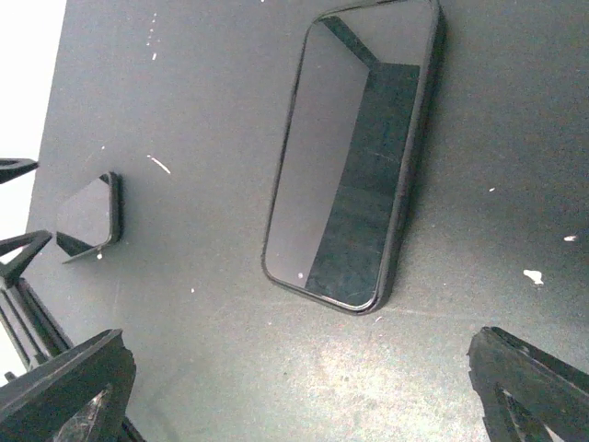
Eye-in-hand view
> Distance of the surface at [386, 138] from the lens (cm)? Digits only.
16.6
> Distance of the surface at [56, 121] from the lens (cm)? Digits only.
47.5
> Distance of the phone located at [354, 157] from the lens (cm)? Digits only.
17.5
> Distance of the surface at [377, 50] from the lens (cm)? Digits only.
17.2
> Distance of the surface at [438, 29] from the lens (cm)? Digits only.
15.8
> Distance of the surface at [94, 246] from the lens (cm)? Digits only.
35.0
